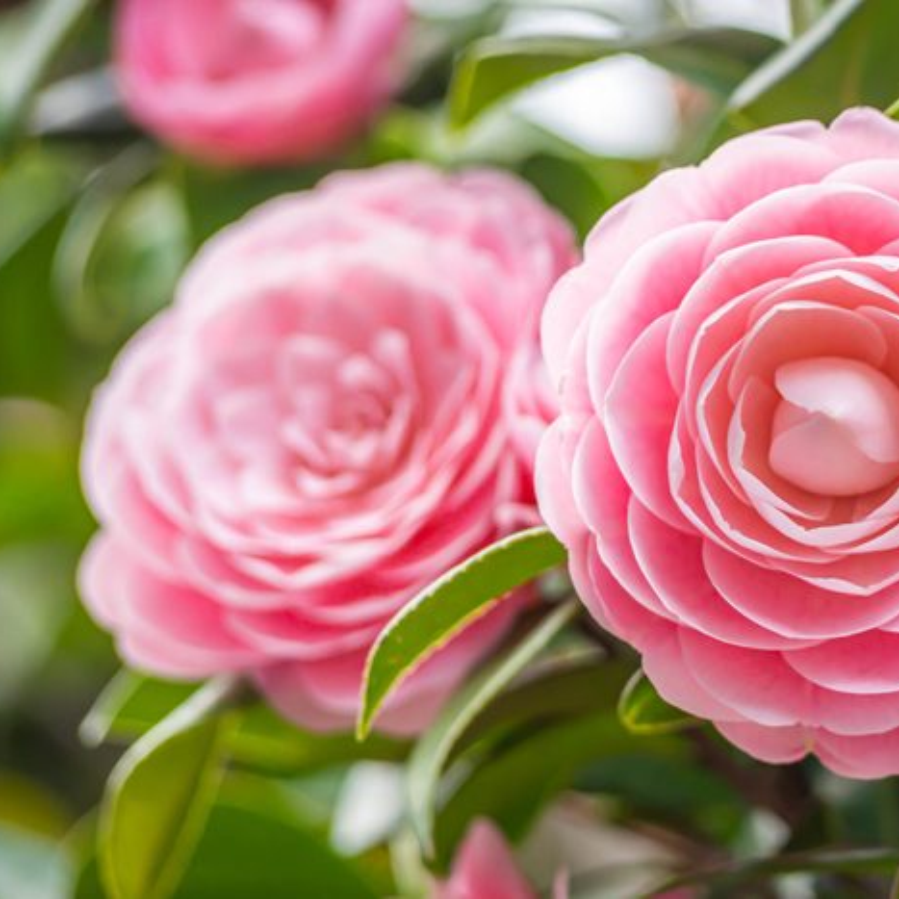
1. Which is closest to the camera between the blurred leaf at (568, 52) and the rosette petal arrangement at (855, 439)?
rosette petal arrangement
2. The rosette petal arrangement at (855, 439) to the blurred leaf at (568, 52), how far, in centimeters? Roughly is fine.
13
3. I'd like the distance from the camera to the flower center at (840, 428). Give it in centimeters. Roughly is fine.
34
